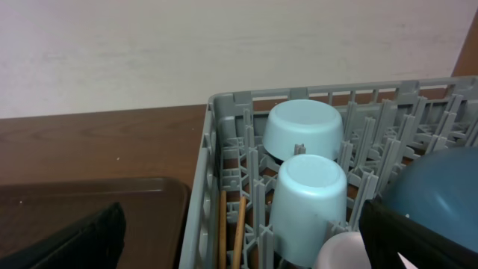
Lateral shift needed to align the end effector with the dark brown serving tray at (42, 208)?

Left: 271mm

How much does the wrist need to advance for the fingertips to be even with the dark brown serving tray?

186mm

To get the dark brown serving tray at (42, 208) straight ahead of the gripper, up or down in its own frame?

Down

